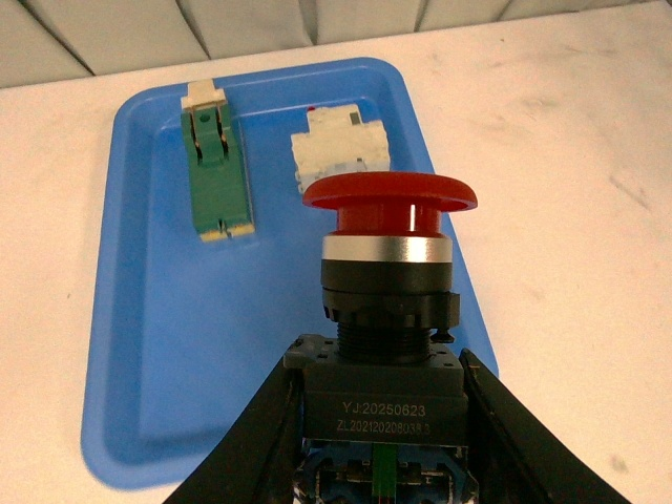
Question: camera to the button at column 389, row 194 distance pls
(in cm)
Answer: 8.0 cm

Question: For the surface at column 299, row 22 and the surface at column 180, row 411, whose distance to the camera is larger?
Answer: The surface at column 299, row 22

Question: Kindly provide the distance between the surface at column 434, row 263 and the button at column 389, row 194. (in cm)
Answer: 1.6 cm

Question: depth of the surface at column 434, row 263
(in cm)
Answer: 8.3 cm

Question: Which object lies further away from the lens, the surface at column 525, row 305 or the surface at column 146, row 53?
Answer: The surface at column 146, row 53

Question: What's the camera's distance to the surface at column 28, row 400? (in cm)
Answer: 29.0 cm

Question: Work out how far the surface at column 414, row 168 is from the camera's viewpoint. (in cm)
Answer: 33.2 cm

